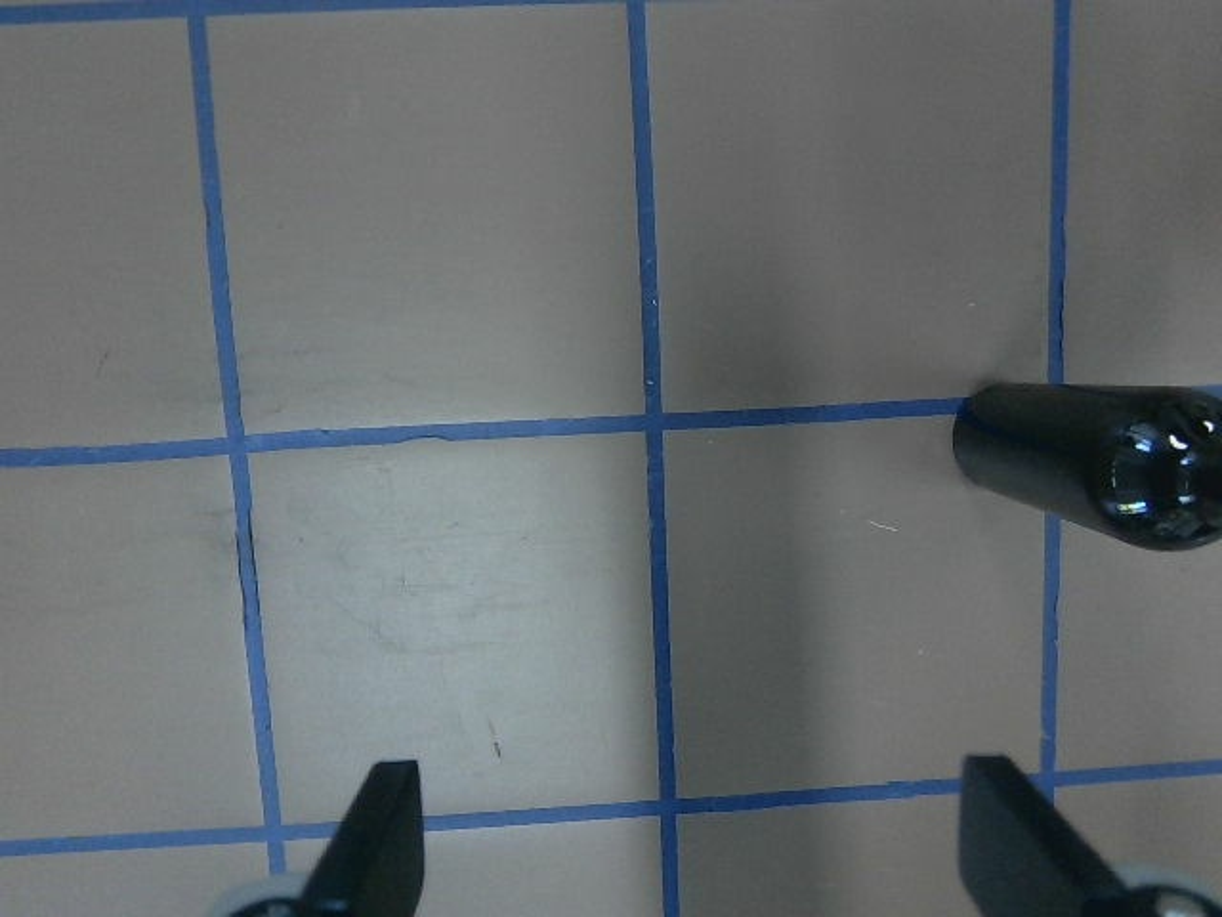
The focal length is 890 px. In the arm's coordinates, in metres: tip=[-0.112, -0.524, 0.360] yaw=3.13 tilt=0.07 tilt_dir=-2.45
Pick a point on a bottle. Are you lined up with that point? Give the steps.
Bottle: at (1117, 459)
Where the gripper would land: (611, 515)
Offset right in the image ~ 0.210 m
Offset up in the image ~ 0.039 m
Image right, in the arm's axes = (cos(yaw), sin(yaw)) = (cos(3.13), sin(3.13)) = (-1.000, 0.012)
Image up, in the arm's axes = (-sin(yaw), cos(yaw)) = (-0.012, -1.000)
Move = offset right * image right + offset up * image up = 0.210 * (-1.000, 0.012) + 0.039 * (-0.012, -1.000) = (-0.210, -0.036) m
Goal = tip + move = (-0.112, -0.524) + (-0.210, -0.036) = (-0.322, -0.560) m
Length of the move = sqrt((-0.210)**2 + (-0.036)**2) = 0.213 m
Lined up (within 0.02 m)? 0.213 >= 0.02, so no
